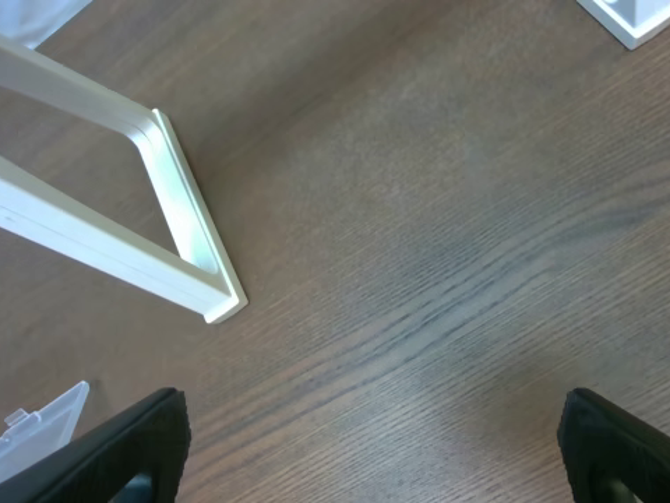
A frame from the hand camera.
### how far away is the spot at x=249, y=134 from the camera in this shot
0.326m

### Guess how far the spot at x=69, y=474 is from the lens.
0.067m

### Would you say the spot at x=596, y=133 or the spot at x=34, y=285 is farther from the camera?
the spot at x=34, y=285

